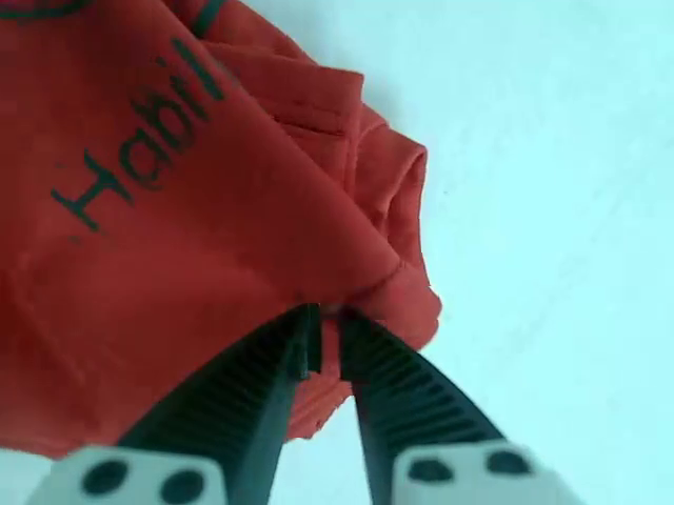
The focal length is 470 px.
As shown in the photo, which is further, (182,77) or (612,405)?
(612,405)

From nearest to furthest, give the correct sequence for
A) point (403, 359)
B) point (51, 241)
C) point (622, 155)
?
point (403, 359)
point (51, 241)
point (622, 155)

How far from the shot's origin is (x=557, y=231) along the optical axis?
0.169m

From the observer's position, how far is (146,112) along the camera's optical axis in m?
0.126

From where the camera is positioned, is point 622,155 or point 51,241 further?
point 622,155

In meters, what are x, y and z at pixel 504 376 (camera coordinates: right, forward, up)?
(0.060, 0.182, -0.047)

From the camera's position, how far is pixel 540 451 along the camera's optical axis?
193 mm

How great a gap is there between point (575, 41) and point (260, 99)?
10.3cm

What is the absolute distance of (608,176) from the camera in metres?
0.165

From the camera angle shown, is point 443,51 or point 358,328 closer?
point 358,328

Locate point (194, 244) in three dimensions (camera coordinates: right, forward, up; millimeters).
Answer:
(-45, 138, 2)

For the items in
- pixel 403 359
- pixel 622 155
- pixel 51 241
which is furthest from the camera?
pixel 622 155

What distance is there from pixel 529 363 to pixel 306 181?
0.115 metres

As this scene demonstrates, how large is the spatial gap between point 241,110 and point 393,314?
0.069m

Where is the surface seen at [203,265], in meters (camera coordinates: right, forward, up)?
(-0.042, 0.140, -0.004)

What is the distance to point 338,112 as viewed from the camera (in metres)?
0.127

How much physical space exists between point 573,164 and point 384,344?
0.321ft

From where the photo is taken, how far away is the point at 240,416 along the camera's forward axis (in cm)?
9.0

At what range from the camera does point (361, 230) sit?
0.429ft

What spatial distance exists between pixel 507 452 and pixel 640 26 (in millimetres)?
147

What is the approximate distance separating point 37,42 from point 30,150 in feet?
0.092

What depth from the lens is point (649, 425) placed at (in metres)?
0.194

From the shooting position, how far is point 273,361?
10.8 cm
